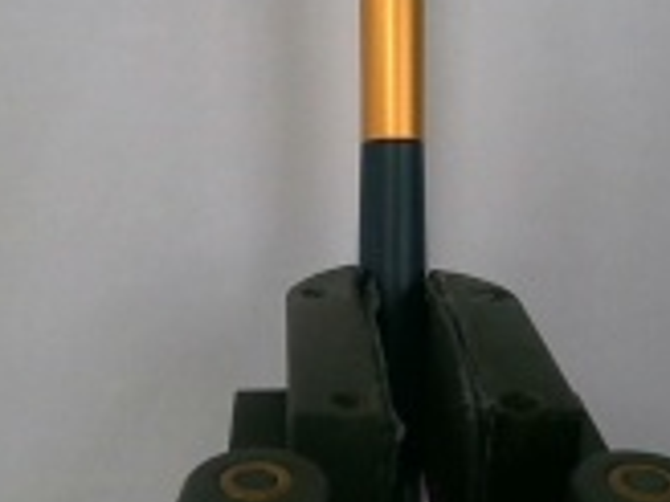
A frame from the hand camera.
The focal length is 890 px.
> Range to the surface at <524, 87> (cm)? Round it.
13 centimetres.
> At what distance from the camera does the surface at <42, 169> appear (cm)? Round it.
13 centimetres.
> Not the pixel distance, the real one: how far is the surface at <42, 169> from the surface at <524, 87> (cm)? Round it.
7 centimetres.
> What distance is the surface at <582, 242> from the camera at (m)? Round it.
0.13 metres.
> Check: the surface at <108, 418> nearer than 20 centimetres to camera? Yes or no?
Yes.
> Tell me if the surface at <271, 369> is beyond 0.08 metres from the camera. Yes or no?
Yes.
